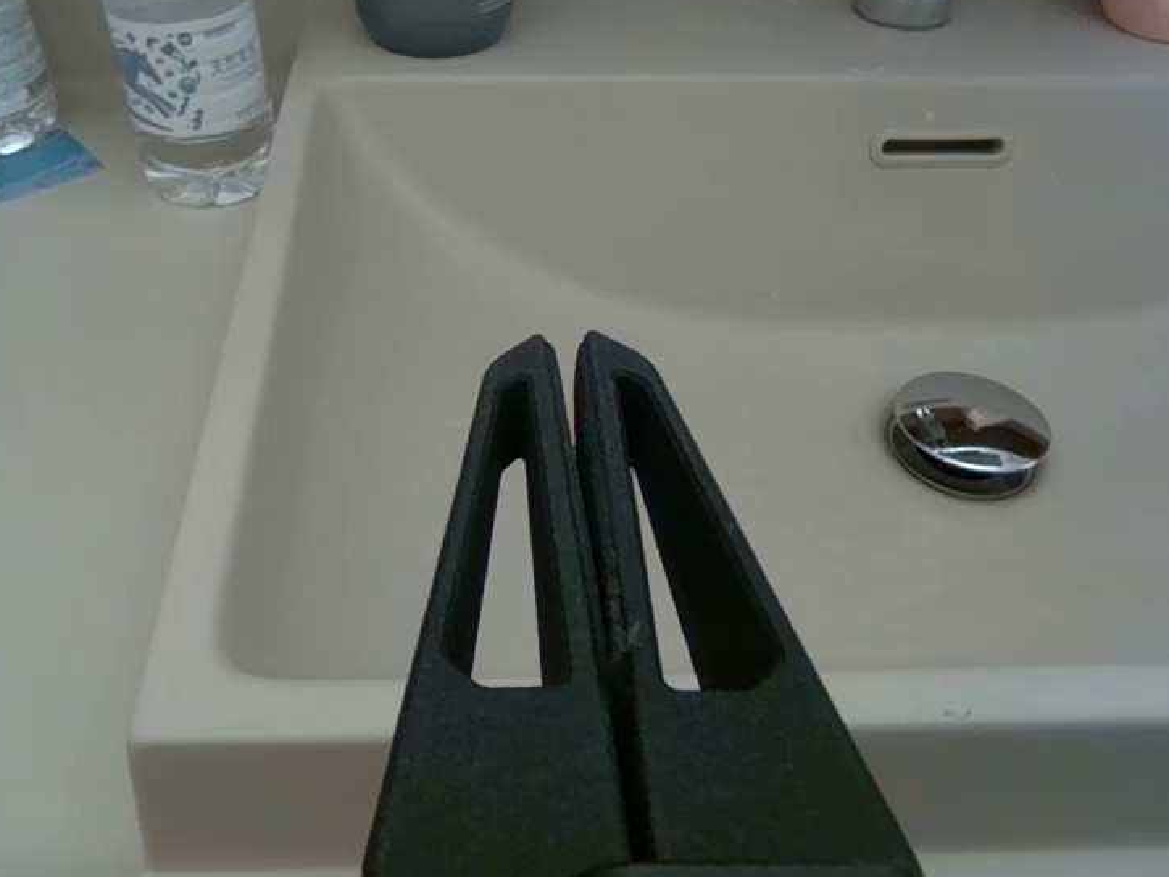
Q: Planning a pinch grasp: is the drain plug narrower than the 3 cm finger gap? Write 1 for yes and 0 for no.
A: 0
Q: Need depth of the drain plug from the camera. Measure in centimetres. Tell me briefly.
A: The drain plug sits about 44.8 cm away.
